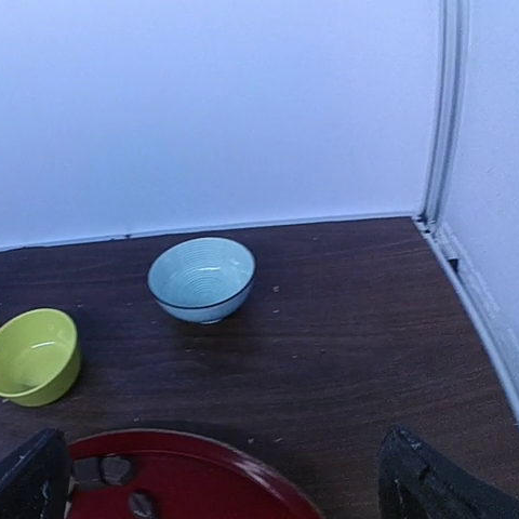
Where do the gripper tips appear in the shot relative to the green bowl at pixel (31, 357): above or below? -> below
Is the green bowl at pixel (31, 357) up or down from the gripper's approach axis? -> down
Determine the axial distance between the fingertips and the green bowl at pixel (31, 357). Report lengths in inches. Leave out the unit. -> 9.0
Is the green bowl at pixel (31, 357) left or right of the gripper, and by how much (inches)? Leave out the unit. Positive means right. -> -8.2
